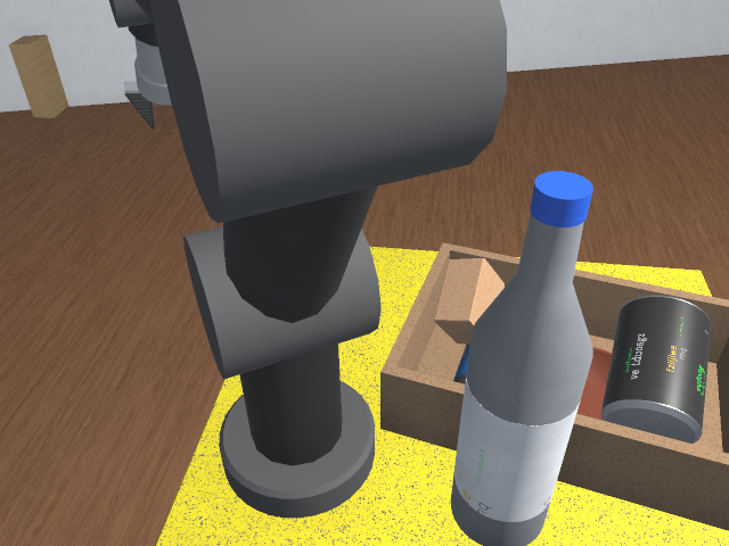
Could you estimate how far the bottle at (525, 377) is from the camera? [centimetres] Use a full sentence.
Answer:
The camera is separated from the bottle at (525, 377) by 38.1 cm.
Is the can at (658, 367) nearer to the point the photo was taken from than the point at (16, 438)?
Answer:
Yes
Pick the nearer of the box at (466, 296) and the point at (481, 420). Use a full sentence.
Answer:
Between the box at (466, 296) and the point at (481, 420), the one that comes first in depth is the point at (481, 420).
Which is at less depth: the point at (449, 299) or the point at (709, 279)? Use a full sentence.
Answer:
The point at (449, 299) and the point at (709, 279) differ in depth, and the closer of them is the point at (449, 299).
